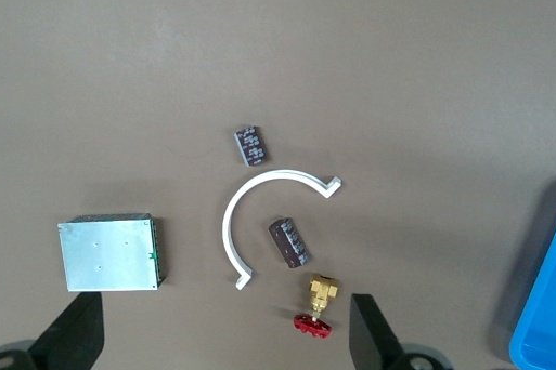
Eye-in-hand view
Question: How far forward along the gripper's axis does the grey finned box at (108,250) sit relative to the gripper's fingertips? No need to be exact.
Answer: Around 391 millimeters.

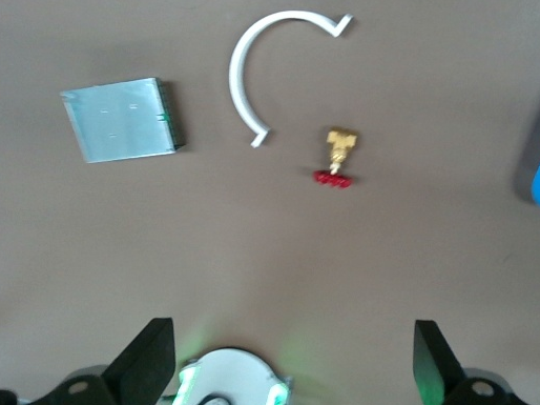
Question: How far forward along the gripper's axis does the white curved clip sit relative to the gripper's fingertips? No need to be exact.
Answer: Around 327 millimeters.

